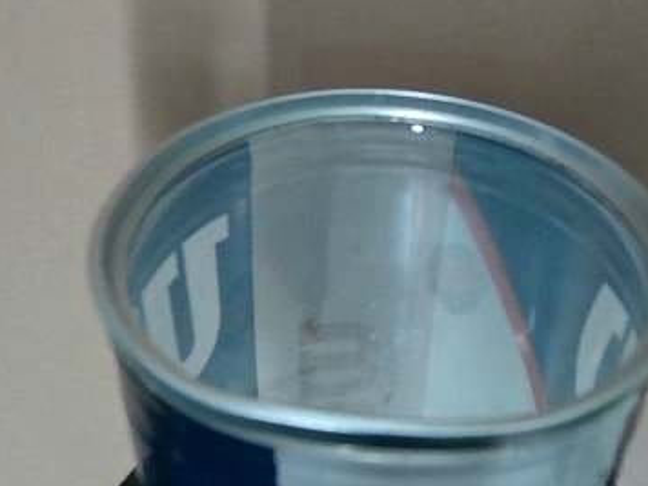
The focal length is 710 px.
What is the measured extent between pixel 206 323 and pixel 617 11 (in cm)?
9.3

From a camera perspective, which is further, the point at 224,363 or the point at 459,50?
the point at 224,363

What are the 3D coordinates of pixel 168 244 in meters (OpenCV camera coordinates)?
(-0.026, 0.000, 0.128)

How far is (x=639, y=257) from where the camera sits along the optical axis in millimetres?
121

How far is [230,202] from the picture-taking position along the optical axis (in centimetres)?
13.3

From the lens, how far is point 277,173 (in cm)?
13.3

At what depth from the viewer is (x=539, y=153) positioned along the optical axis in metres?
0.122

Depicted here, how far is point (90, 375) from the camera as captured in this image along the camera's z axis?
196 millimetres

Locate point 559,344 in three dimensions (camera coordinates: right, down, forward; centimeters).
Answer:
(4.7, 2.0, 13.7)

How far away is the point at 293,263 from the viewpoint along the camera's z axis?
0.462 feet

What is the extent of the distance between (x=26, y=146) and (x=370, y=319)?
0.267 feet

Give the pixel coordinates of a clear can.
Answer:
(381,306)

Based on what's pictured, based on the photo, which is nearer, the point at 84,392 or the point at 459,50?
the point at 459,50

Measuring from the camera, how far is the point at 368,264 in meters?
0.140

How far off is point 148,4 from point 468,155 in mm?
64

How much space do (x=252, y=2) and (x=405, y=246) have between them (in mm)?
53

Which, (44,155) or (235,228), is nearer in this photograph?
(235,228)

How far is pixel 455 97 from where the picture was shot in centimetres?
12.4
